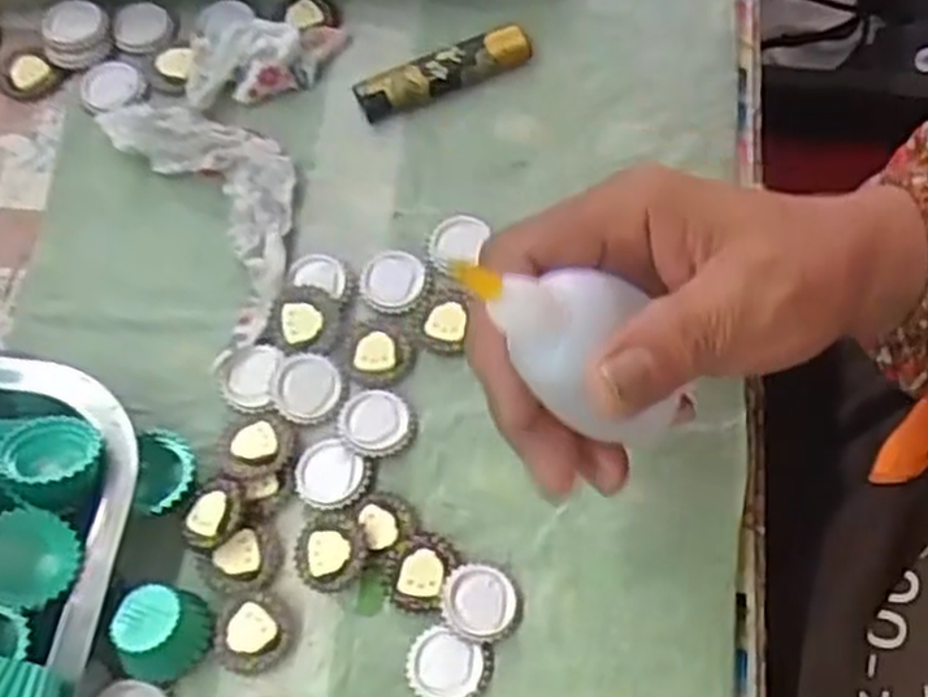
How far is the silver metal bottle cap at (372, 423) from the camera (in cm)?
37.0
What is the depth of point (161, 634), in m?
0.325
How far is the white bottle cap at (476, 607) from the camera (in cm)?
34.5
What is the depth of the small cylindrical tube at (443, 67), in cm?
42.7
